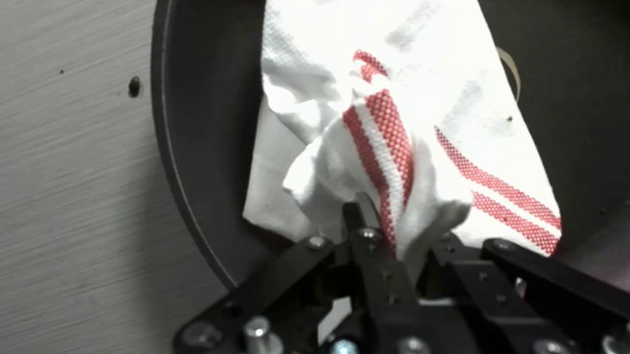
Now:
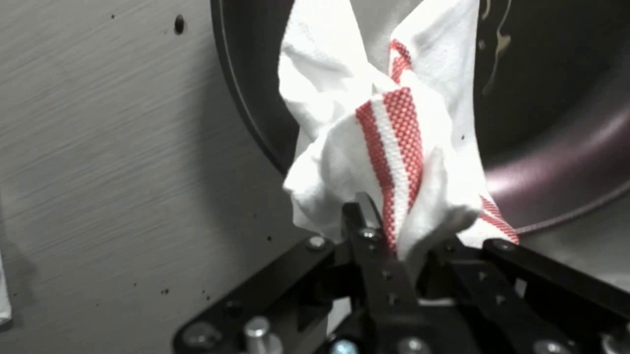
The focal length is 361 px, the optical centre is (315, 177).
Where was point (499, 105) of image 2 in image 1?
hidden
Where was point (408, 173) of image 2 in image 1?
moved
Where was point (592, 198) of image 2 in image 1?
out of view
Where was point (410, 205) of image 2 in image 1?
moved
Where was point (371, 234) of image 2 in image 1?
on the gripper
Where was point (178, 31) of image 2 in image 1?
[132, 94]
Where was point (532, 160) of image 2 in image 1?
hidden
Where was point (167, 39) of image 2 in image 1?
[120, 102]
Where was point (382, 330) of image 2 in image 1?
on the gripper
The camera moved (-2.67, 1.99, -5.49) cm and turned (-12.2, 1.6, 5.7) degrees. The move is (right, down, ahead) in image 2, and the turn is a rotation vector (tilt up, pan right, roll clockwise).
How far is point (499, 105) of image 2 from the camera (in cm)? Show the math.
Same point in image 1: hidden, so can't triangulate
Depth ≈ 27.2 cm
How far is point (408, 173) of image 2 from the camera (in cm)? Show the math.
Same point in image 1: it moved, so can't triangulate
Depth ≈ 13.0 cm
